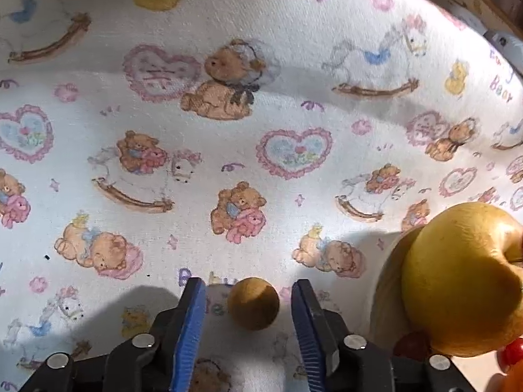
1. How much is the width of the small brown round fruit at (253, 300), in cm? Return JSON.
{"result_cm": 2.4}
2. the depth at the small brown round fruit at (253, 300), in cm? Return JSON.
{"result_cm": 12.2}
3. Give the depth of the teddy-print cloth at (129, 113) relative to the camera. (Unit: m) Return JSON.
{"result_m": 0.106}
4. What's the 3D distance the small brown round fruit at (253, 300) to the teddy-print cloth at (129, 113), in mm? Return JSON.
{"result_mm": 94}
